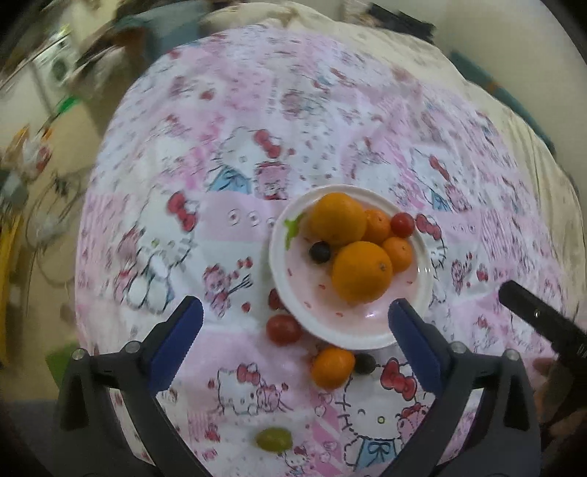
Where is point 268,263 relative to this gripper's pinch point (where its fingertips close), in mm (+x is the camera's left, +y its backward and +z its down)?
(26, -100, -6)

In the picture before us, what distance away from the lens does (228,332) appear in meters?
0.196

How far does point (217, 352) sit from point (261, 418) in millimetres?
77

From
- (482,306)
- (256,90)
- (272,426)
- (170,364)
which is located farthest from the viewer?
(256,90)

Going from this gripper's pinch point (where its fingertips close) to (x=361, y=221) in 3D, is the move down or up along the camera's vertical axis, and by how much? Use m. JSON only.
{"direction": "up", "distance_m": 0.049}

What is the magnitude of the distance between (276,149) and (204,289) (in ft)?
0.686

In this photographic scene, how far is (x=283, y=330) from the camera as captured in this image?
0.192 meters

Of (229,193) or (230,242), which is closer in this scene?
(230,242)

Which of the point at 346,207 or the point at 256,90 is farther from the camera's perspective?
the point at 256,90

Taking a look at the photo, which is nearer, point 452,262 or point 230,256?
point 230,256

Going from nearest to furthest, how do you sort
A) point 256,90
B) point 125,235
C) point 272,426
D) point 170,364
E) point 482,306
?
point 170,364
point 272,426
point 125,235
point 482,306
point 256,90

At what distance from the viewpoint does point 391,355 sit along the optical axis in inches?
8.21

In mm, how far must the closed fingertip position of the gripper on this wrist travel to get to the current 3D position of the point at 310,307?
95

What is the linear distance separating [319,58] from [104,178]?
0.548m

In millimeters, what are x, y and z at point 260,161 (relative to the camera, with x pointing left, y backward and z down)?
(46, -288, -99)

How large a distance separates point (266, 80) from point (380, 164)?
0.934 feet

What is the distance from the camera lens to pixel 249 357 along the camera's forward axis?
18.8 cm

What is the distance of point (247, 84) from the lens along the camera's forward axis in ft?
1.168

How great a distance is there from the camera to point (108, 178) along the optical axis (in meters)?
0.238

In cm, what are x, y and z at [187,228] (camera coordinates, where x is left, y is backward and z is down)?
(11.4, -22.2, -0.7)

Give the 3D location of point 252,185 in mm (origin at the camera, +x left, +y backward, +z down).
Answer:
(51, -267, -61)

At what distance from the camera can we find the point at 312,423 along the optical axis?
0.162 metres

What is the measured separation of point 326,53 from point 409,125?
318 millimetres

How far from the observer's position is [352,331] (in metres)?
0.207

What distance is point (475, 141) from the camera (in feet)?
1.480

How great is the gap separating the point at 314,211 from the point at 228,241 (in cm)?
9.6

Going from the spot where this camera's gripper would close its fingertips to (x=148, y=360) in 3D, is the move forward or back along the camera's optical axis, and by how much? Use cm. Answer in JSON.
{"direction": "back", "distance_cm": 7.4}
